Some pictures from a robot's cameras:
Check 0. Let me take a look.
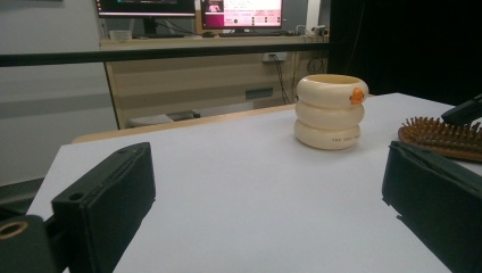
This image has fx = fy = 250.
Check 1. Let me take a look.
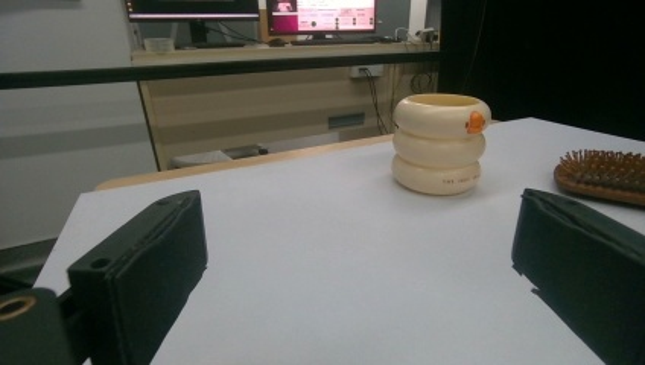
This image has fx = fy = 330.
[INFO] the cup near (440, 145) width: 9.8cm
